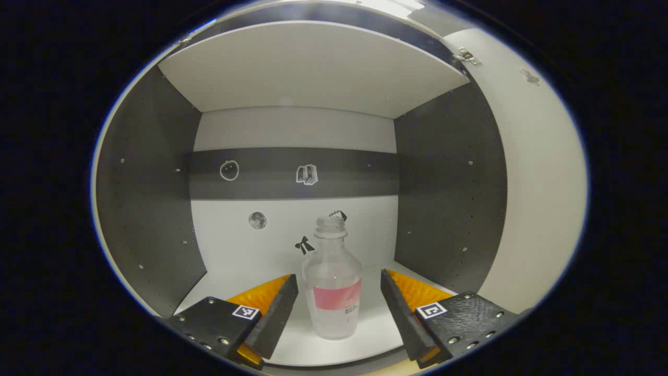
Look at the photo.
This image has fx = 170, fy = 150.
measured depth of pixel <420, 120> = 307 millimetres
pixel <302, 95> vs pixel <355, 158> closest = pixel <302, 95>
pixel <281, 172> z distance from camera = 329 millimetres
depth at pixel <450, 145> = 242 millimetres
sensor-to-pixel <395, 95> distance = 279 millimetres
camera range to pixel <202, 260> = 275 millimetres
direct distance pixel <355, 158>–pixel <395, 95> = 186 millimetres
